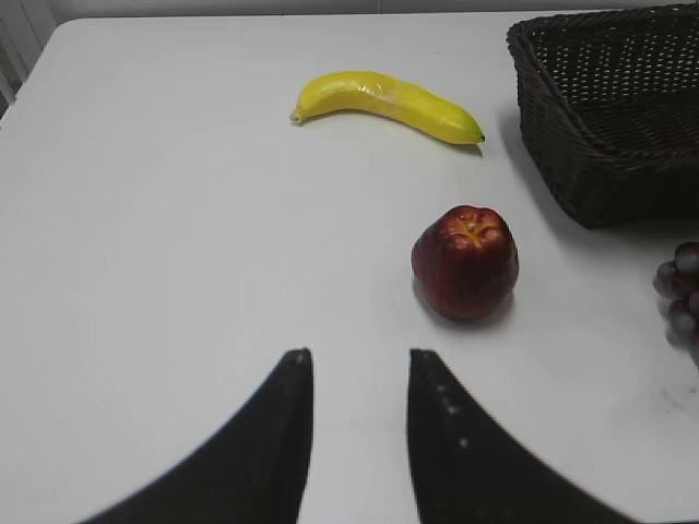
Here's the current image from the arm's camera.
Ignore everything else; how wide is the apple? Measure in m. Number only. 0.073
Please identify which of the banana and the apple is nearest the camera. apple
